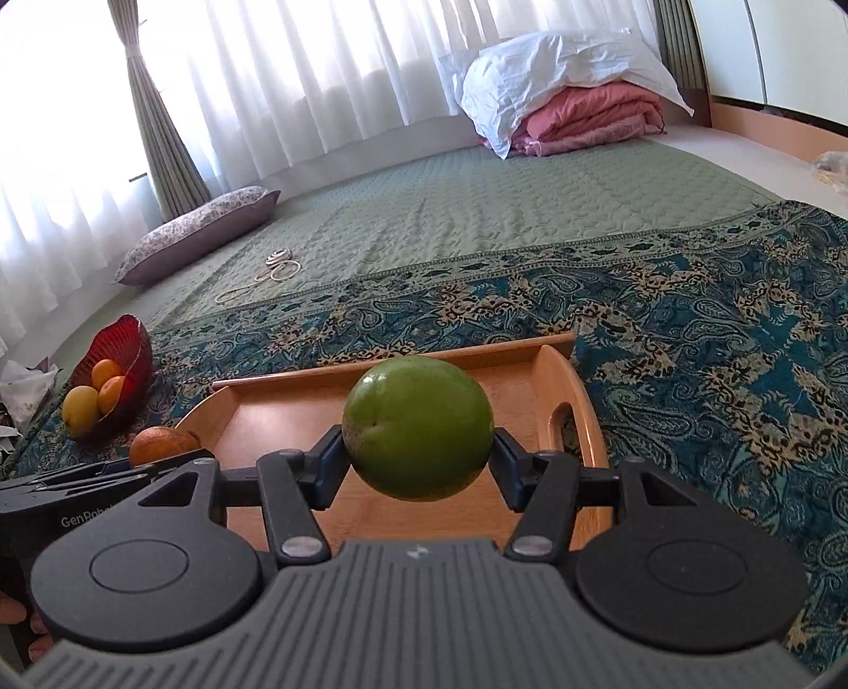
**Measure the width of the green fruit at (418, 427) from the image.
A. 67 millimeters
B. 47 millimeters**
B. 47 millimeters

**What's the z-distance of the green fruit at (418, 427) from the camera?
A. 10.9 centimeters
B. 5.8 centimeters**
A. 10.9 centimeters

